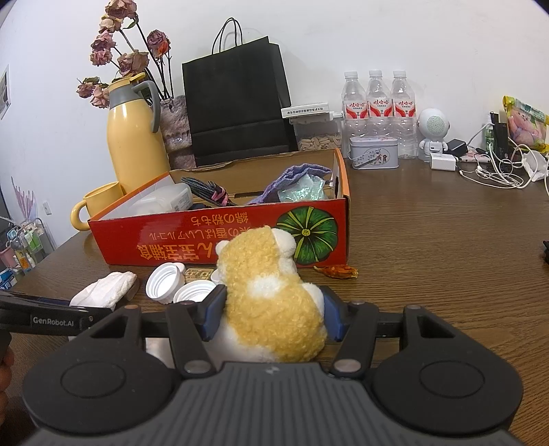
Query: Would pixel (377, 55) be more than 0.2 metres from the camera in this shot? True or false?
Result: True.
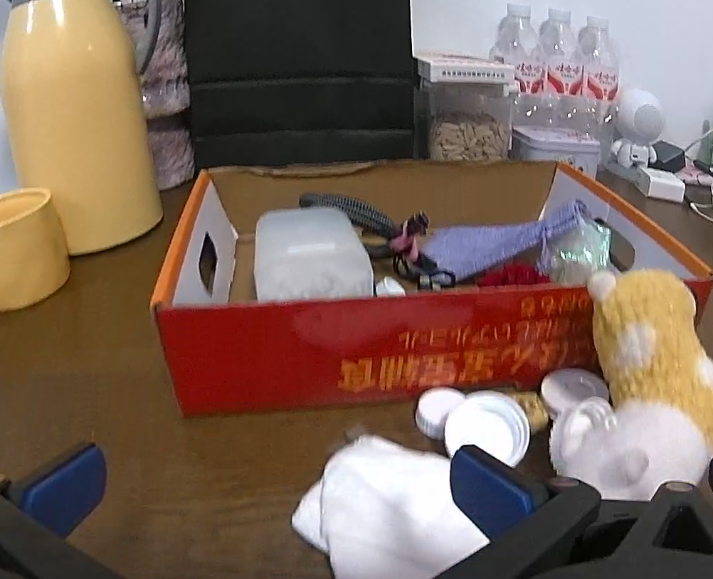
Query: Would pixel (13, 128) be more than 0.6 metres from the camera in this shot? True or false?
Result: False.
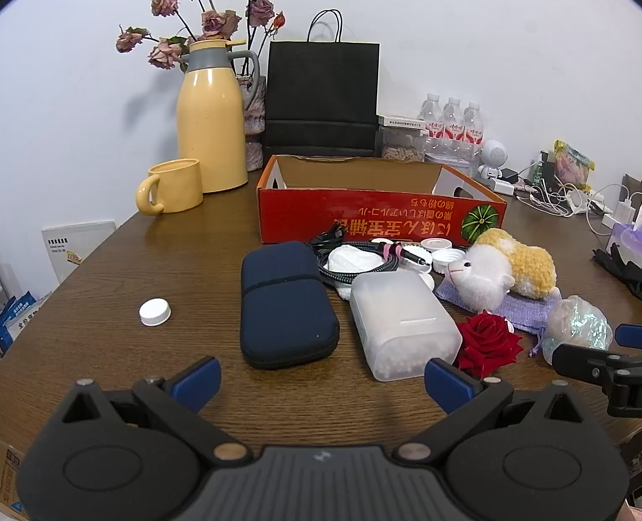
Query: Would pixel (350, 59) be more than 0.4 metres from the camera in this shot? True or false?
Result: True.
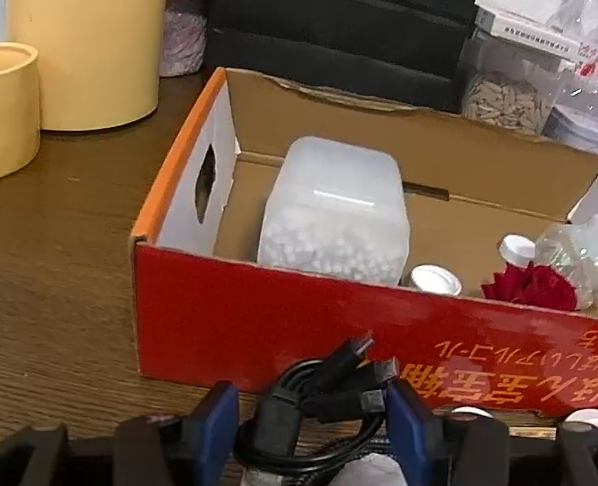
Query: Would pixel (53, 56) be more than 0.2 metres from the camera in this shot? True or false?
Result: True.
